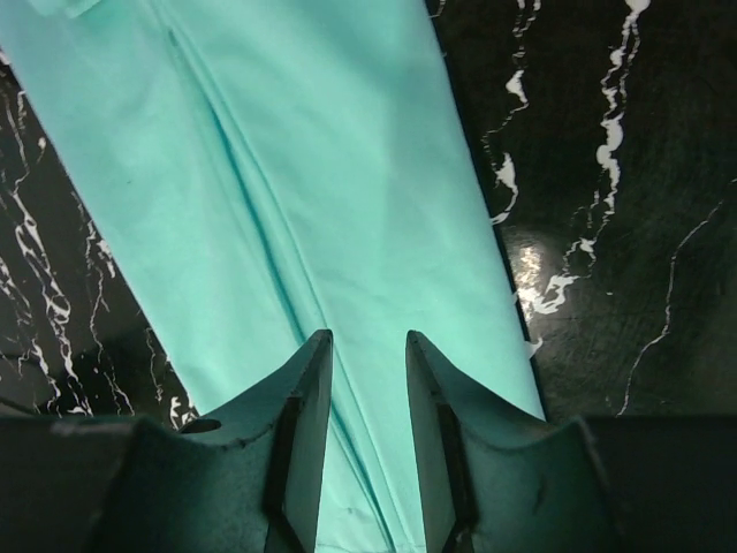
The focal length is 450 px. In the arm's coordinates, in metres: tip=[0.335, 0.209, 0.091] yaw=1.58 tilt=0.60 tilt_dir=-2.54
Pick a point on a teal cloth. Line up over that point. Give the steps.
Teal cloth: pixel (265, 154)
Going straight down, the gripper lands at: (426, 267)
Error right in the image ≈ -0.076 m
Error up in the image ≈ 0.051 m
Image right, in the arm's axes = (cos(yaw), sin(yaw)) = (cos(1.58), sin(1.58)) = (-0.009, 1.000)
Image up, in the arm's axes = (-sin(yaw), cos(yaw)) = (-1.000, -0.009)
Move = error right × image right + error up × image up = -0.076 × (-0.009, 1.000) + 0.051 × (-1.000, -0.009) = (-0.050, -0.076) m
Target = tip + move = (0.335, 0.209) + (-0.050, -0.076) = (0.285, 0.133) m
Distance to move = √((-0.050)² + (-0.076)²) = 0.091 m
Lined up before the move (within 0.02 m)? 0.091 ≥ 0.02, so no
